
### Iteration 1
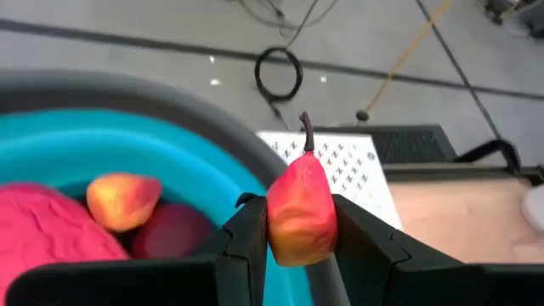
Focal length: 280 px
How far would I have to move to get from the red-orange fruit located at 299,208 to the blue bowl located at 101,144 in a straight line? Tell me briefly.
Best guess: 4 inches.

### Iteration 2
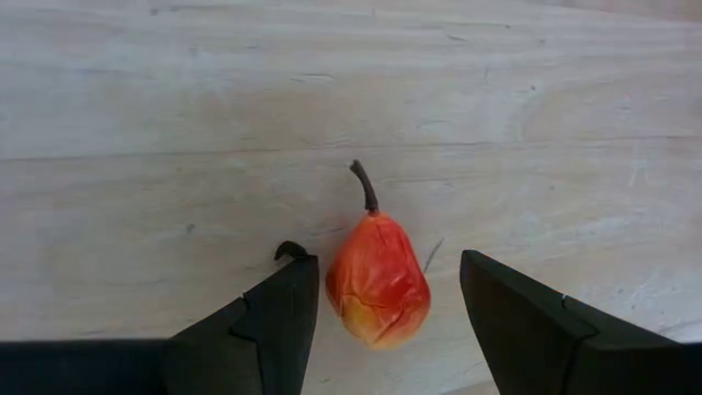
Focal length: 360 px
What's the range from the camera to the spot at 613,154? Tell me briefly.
6 inches from the camera.
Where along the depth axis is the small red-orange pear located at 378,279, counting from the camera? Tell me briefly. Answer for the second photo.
Around 4 inches.
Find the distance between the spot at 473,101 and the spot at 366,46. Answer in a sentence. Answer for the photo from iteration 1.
My estimate is 41 inches.
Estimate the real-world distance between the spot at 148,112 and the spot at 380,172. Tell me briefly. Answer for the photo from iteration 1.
roughly 8 inches
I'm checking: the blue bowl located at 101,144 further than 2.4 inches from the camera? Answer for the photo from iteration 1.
Yep.
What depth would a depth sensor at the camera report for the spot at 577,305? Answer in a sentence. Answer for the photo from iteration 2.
It's roughly 3 inches from the lens.
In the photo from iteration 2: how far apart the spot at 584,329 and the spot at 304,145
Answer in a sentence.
The distance is about 3 inches.
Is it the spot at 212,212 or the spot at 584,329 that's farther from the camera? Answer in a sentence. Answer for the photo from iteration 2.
It's the spot at 212,212.
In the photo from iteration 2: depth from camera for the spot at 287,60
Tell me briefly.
4 inches from the camera.
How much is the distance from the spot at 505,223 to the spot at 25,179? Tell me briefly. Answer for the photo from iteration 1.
Around 25 inches, point to point.
